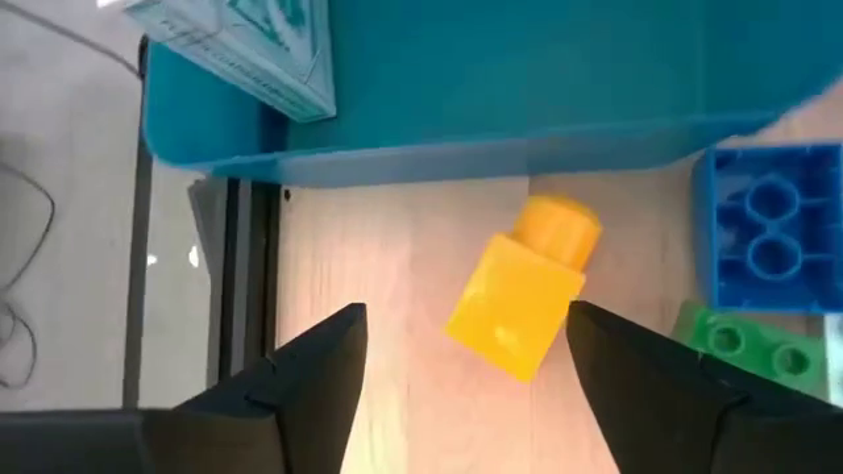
### how much do we shift the wrist sideways to center the fingers on the yellow brick @ [519, 292]
1.9 centimetres to the right

